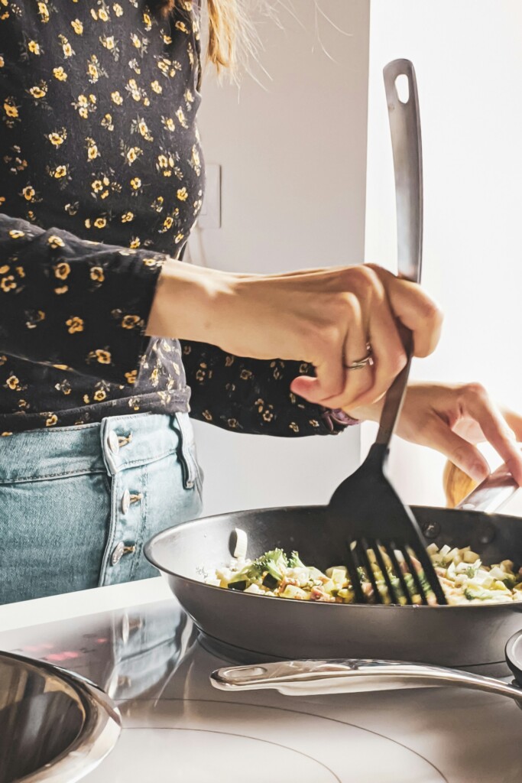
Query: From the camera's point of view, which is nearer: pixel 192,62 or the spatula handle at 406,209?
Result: spatula handle at 406,209
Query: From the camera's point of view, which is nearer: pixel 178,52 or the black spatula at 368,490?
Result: black spatula at 368,490
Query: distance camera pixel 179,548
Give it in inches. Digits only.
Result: 33.6
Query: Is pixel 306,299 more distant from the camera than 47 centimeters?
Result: yep
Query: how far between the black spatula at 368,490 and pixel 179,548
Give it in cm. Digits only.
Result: 13.1
